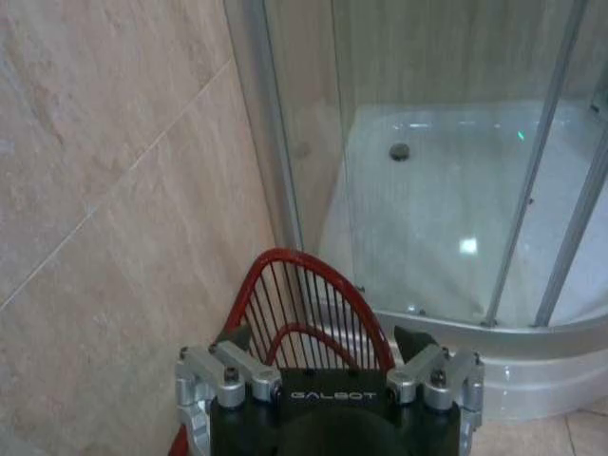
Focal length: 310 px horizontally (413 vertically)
[request] What depth would a depth sensor at the camera report for pixel column 80, row 149? Use centimeters. Leave out the unit.
[reply] 23.4
[request] what is distance between pixel column 80, row 289 and pixel column 80, row 149
Use centimeters. Leave out the unit.
[reply] 8.2
[request] Compute the norm of the vector from pixel column 238, row 45 to pixel column 555, row 240. Use centimeters. Leave out the unit.
[reply] 52.3
[request] Pixel column 238, row 45 or pixel column 123, row 33: which one is farther away from the camera?
[reply] pixel column 238, row 45
[request] Would pixel column 110, row 53 be farther from the viewpoint than pixel column 555, row 240? Reply YES or NO.
[reply] NO
